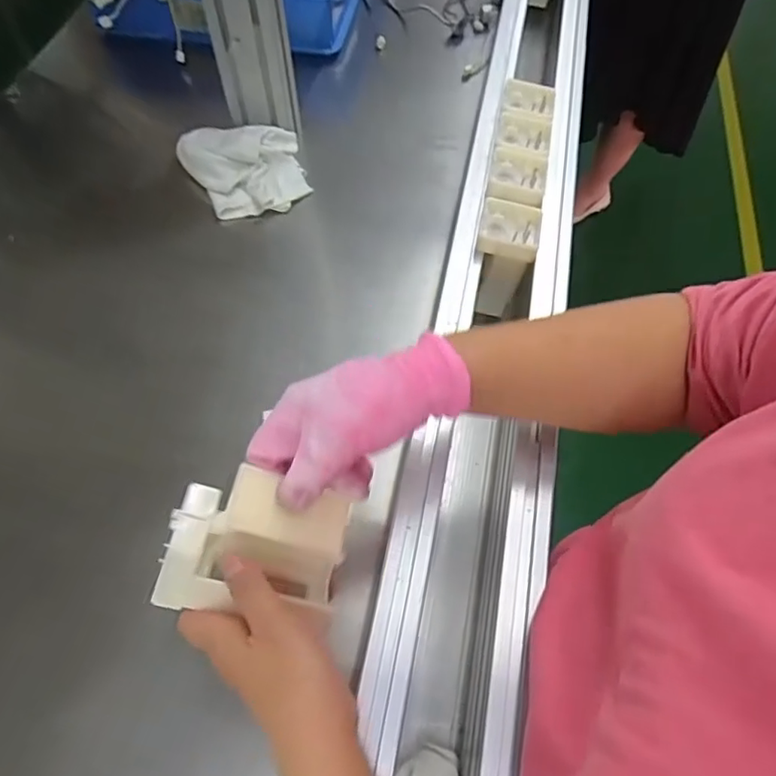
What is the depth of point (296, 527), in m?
0.332
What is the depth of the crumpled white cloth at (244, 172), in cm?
72.9
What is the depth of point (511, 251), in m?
0.522
